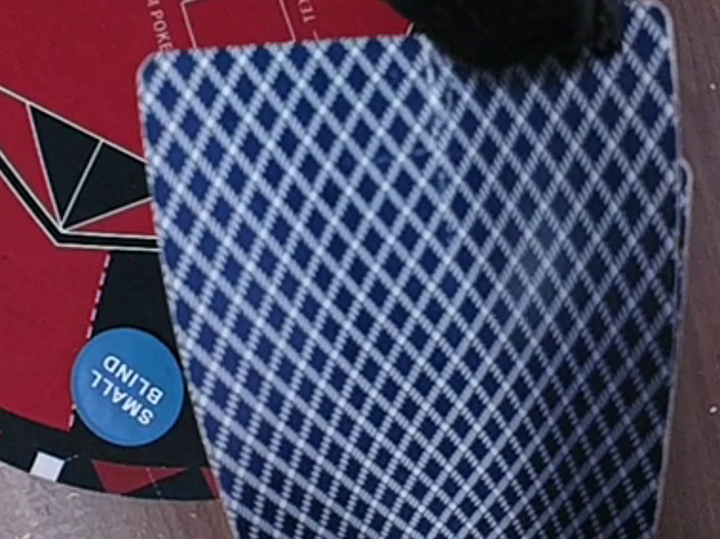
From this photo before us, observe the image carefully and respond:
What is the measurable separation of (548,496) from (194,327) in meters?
0.04

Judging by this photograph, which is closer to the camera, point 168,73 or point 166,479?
point 168,73

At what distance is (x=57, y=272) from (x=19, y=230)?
25 mm

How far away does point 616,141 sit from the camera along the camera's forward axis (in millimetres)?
60

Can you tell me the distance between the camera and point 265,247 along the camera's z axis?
66mm

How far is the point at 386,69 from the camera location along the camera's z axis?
0.06 metres

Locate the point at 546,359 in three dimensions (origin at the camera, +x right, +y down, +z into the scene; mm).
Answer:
(20, 10, 68)

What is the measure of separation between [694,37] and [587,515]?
0.37m

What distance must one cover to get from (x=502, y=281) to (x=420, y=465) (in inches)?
0.90

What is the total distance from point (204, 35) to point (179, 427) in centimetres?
17.1

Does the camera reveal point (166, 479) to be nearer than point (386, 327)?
No

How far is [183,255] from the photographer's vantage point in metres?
0.07

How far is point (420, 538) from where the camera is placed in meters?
0.07

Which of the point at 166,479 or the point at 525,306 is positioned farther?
the point at 166,479

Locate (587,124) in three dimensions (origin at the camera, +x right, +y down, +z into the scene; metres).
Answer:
(0.023, -0.014, 0.060)

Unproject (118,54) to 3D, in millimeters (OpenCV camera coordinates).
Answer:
(-109, -93, 262)

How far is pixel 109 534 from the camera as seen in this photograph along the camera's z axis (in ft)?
0.82

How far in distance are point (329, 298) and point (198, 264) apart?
0.01 metres

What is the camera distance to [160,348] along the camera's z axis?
25.9 centimetres

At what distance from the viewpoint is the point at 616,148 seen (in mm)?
61

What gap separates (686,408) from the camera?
326 millimetres
